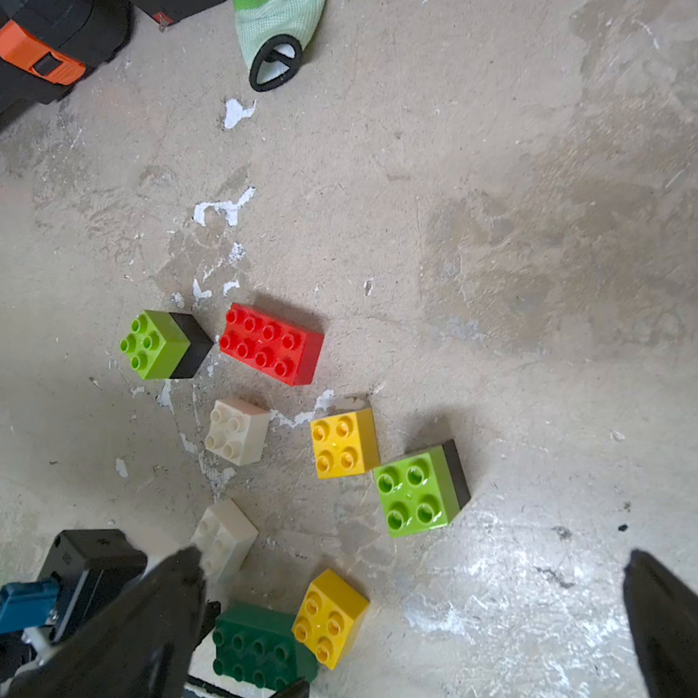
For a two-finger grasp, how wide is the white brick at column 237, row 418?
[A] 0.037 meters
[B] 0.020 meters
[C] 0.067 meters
A
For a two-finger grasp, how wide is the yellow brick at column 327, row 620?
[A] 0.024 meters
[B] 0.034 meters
B
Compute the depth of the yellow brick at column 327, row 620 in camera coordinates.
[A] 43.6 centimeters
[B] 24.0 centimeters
B
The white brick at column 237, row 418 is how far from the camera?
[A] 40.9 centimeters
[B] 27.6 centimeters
B
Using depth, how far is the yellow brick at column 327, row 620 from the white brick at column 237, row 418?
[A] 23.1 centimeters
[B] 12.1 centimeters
B
